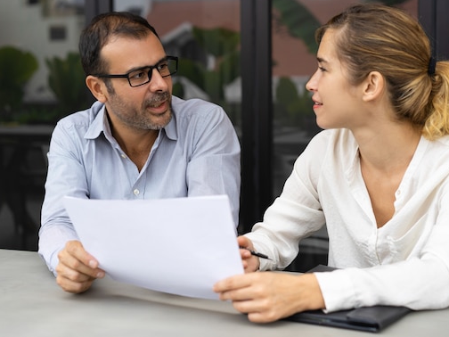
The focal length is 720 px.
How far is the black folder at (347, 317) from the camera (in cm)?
142.4
